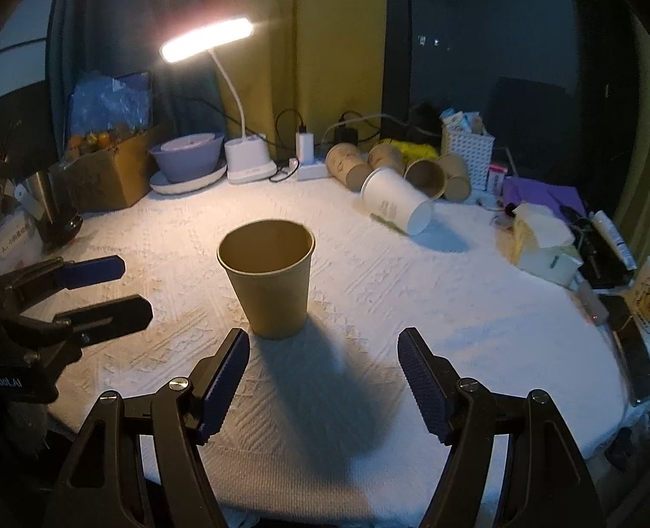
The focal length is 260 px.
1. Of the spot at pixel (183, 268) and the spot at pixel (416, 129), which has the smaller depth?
Pretty sure it's the spot at pixel (183, 268).
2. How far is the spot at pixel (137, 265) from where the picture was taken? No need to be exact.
Close to 11 inches.
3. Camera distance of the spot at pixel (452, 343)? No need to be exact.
The camera is 8 inches from the spot at pixel (452, 343).
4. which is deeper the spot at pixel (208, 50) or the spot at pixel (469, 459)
The spot at pixel (208, 50) is farther.
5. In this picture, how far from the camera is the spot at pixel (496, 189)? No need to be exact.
Somewhere near 17 inches.
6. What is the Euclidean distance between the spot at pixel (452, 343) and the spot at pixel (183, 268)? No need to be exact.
Around 12 inches.
